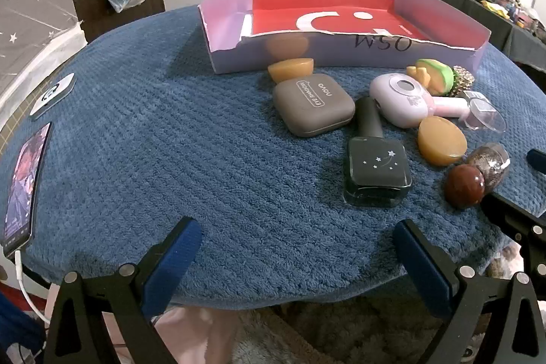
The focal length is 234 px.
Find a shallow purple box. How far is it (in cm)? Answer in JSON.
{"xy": [347, 54], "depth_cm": 19.3}
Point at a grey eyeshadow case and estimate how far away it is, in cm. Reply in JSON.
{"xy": [315, 107], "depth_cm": 14.4}
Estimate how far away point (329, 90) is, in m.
0.15
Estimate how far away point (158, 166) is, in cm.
13.3
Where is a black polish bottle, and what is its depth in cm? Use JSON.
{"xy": [378, 166], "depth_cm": 11.3}
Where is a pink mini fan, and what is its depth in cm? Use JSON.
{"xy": [404, 99], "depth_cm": 14.6}
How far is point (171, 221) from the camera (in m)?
0.11
